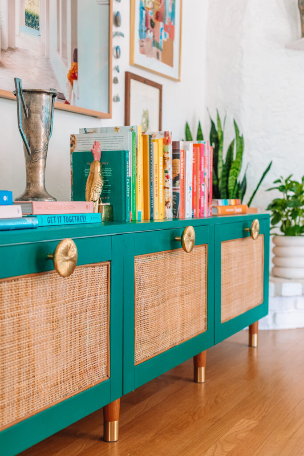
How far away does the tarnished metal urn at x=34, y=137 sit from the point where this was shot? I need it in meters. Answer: 2.030 meters
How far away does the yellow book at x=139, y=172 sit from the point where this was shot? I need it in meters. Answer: 2.221 meters
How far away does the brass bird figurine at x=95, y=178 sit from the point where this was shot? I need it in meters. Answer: 2.097 meters
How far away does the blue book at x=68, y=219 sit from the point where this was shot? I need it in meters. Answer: 1.852 meters
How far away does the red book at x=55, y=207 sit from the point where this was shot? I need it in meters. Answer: 1.838 meters
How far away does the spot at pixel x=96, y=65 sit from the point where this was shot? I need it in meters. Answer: 2.629 meters
